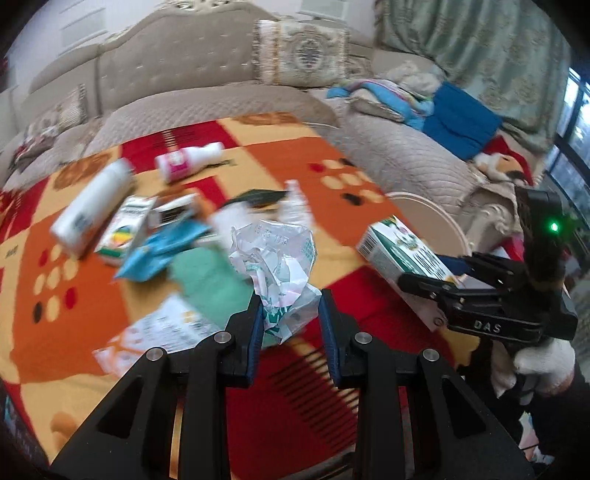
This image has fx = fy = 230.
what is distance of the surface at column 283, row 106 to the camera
About 1.010 metres

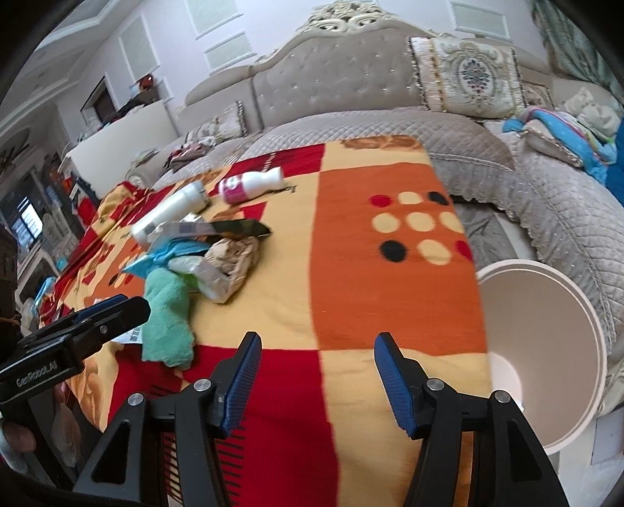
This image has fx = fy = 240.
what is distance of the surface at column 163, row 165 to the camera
About 1.367 metres

